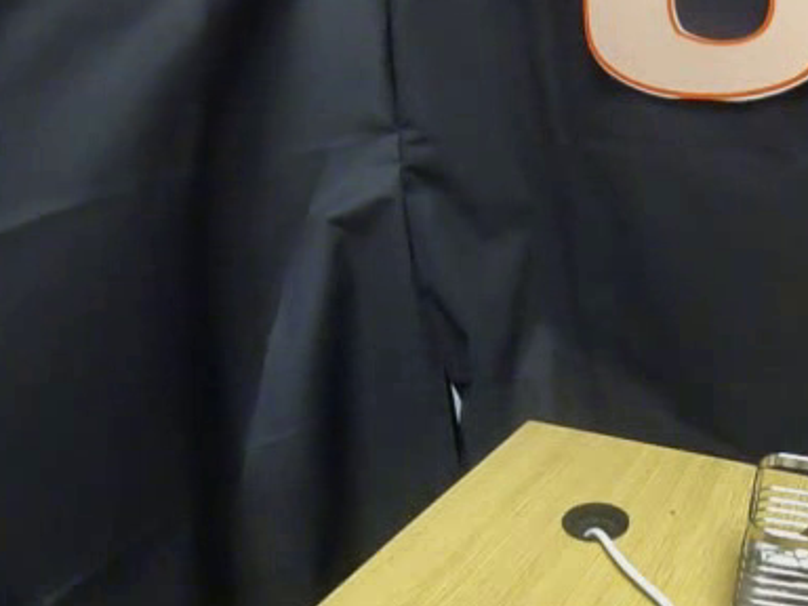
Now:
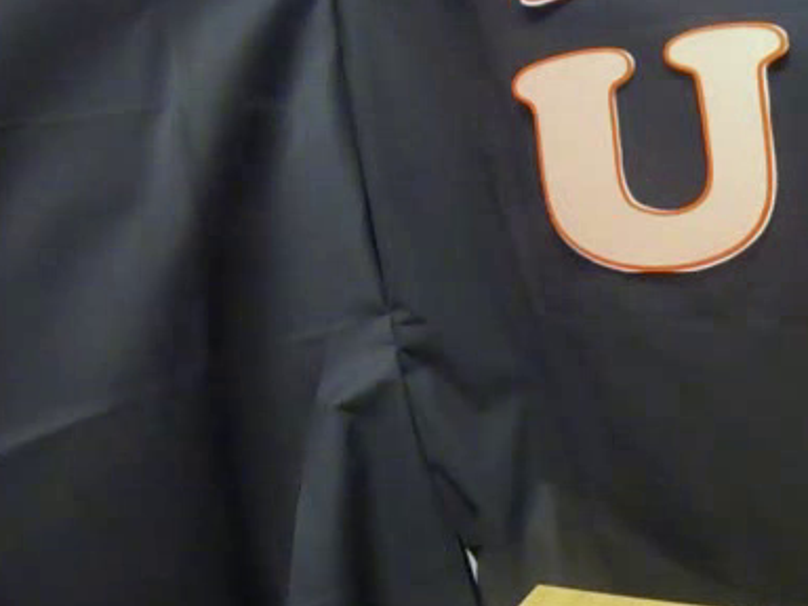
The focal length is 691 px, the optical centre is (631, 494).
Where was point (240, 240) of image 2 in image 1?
[250, 48]
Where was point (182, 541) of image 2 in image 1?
[139, 358]
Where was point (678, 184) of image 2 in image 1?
[734, 17]
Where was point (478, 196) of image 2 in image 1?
[513, 22]
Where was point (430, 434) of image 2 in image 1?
[426, 257]
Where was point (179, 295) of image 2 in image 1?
[176, 97]
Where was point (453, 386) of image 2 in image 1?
[457, 208]
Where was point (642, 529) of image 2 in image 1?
[647, 381]
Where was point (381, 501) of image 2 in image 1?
[365, 332]
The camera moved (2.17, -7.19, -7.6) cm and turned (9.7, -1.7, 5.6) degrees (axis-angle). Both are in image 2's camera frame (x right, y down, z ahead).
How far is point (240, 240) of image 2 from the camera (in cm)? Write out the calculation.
In image 1: (250, 48)
Lens distortion: too large to triangulate
Depth ≈ 67.2 cm
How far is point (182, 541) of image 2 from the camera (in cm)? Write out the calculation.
In image 1: (139, 358)
Lens distortion: too large to triangulate
Depth ≈ 64.8 cm
